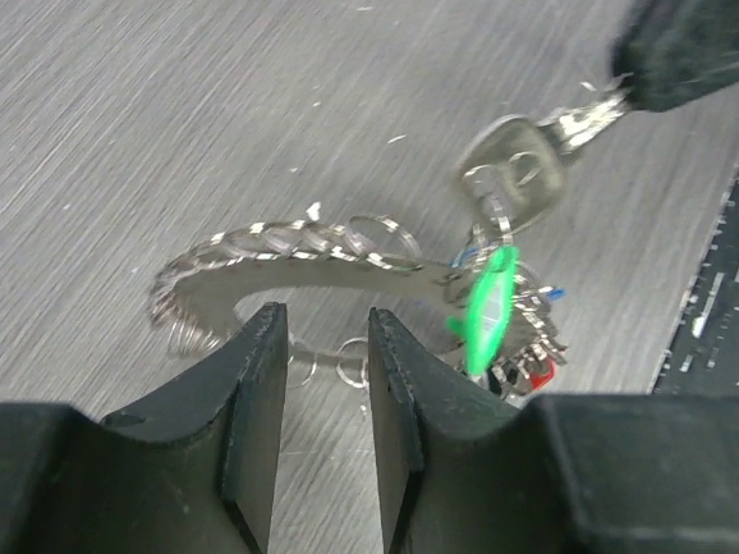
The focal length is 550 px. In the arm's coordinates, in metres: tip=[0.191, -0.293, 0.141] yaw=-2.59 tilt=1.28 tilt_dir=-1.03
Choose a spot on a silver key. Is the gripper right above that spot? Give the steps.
Silver key: at (510, 168)
Where the gripper would land: (322, 391)
Offset right in the image ≈ 0.036 m
Offset up in the image ≈ 0.015 m
Image right, in the arm's axes = (cos(yaw), sin(yaw)) = (cos(-2.59), sin(-2.59)) = (-0.852, -0.524)
Image up, in the arm's axes = (-sin(yaw), cos(yaw)) = (0.524, -0.852)
Move = offset right · image right + offset up · image up = 0.036 · (-0.852, -0.524) + 0.015 · (0.524, -0.852) = (-0.023, -0.032) m
New position = tip + move = (0.191, -0.293) + (-0.023, -0.032) = (0.168, -0.325) m
Length of the move = √((-0.023)² + (-0.032)²) = 0.039 m
Lined up (within 0.02 m)? 0.039 ≥ 0.02, so no
